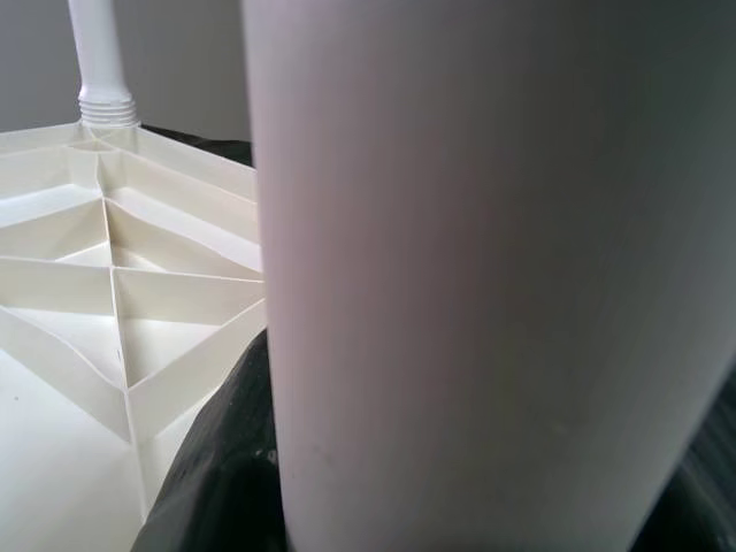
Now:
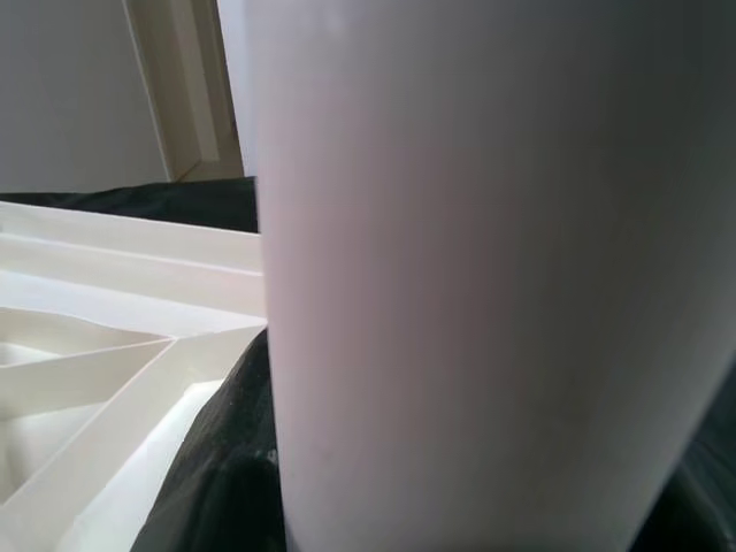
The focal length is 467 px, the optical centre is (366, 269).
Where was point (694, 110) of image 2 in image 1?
out of view
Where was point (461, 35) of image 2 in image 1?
out of view
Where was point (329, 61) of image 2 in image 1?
out of view
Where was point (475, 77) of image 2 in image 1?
out of view
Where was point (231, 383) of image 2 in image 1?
on the gripper
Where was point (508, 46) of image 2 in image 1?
out of view
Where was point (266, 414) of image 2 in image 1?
on the gripper
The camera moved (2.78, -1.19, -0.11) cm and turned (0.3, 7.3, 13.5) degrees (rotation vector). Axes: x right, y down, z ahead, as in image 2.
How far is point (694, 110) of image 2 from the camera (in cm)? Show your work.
Same point in image 1: out of view, so can't triangulate
Estimated depth ≈ 4.1 cm
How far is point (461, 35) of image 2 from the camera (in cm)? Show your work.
Same point in image 1: out of view, so can't triangulate
Estimated depth ≈ 4.0 cm
